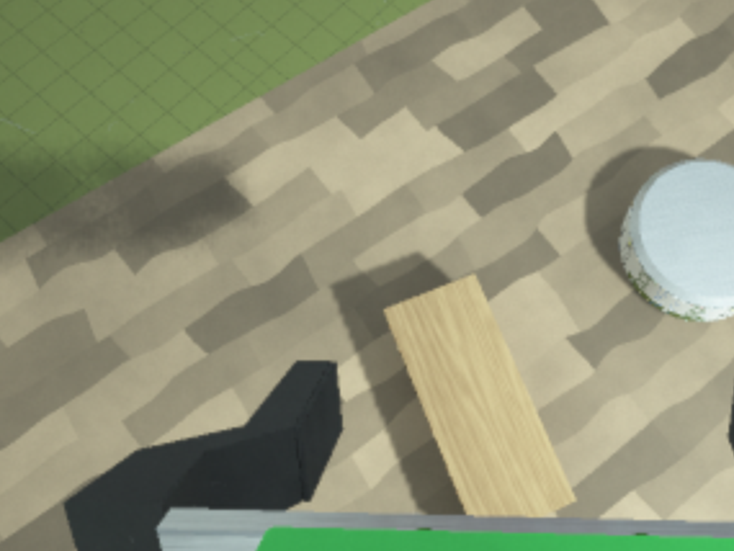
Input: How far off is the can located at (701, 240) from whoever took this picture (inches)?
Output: 13.9 inches, roughly.
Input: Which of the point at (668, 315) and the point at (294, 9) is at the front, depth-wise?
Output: Looks like the point at (668, 315).
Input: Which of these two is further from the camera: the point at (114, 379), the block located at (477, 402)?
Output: I'd go with the point at (114, 379).
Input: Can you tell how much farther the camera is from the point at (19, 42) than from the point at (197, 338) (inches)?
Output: It's 2.9 inches farther away.
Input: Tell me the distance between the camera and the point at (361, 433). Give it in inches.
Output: Depth: 14.9 inches.
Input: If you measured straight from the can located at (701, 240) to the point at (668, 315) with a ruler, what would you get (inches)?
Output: Estimated: 1.9 inches.
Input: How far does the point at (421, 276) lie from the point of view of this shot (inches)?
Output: Looks like 15.8 inches.
